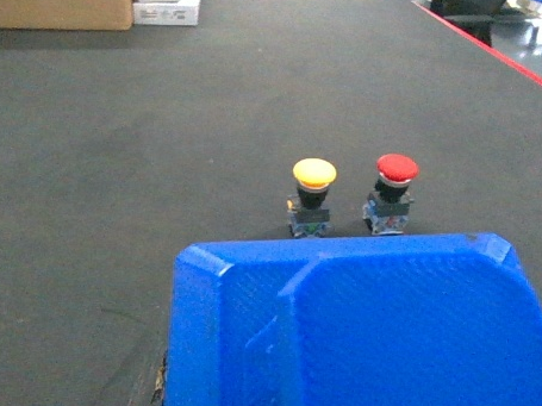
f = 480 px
Prompt: Pixel (135, 297) is how far from the camera? Report lengths in cm. Tell me briefly.
Response: Pixel (135, 297) sits about 41.6cm away.

Prompt: Find the distance between pixel (449, 170) and the camera. Report lengths in cm. Tell me briefly.
Response: 61.5cm from the camera.

Prompt: Figure out whether pixel (442, 158) or pixel (39, 313) is nearer the camera. Tell me briefly.
Response: The closer one is pixel (39, 313).

Prompt: Estimate the real-world distance between pixel (442, 158) and pixel (371, 17). Report lengths in cm. Tell me briefly.
Response: Roughly 70.4cm in a straight line.

Prompt: In this image, which is closer: pixel (371, 17) or pixel (416, 69)? Tell me briefly.
Response: Looks like pixel (416, 69).

Prompt: Estimate the distance from the camera to pixel (269, 113). Report lengths in cm. Tell me briefly.
Response: Somewhere near 72.8cm.

